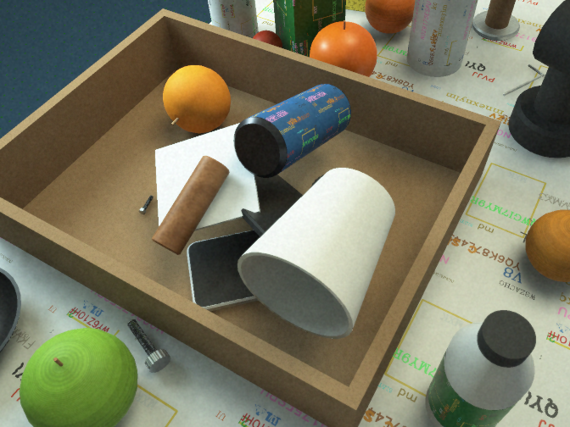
What distance separates pixel 361,424 from the camera (centimetres)? Format: JSON

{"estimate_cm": 40.4}

Depth of pixel 181,185 from the viewer (centimetres)? Format: JSON

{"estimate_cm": 48.0}

The cup @ 326,250 and the bolt @ 154,355: which one is nearer to the camera? Format: JSON

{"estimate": "cup"}

Tell me the distance from the viewpoint to the cylinder @ 191,205. Measure in centimetres. Format: JSON

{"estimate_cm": 44.1}

Which sits in front relative to the camera, pixel 421,103 or pixel 480,352? Format: JSON

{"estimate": "pixel 480,352"}

